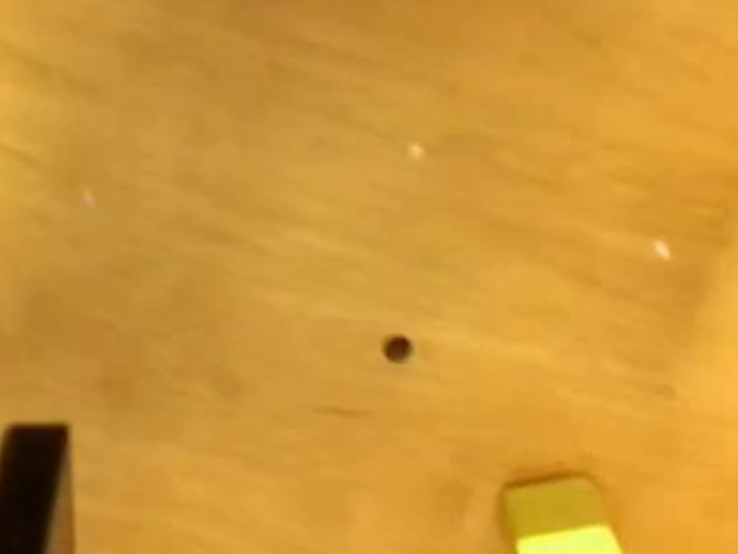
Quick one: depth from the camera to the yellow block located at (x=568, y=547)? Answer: Depth: 44.8 centimetres.
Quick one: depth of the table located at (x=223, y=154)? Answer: Close to 43.7 centimetres.
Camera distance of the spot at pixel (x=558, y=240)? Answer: 45.0 centimetres from the camera.
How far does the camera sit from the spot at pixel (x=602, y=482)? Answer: 47.1 centimetres.
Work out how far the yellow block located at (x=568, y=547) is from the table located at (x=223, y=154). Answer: Approximately 16.4 centimetres.
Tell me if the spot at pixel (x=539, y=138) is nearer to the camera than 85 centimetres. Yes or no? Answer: Yes
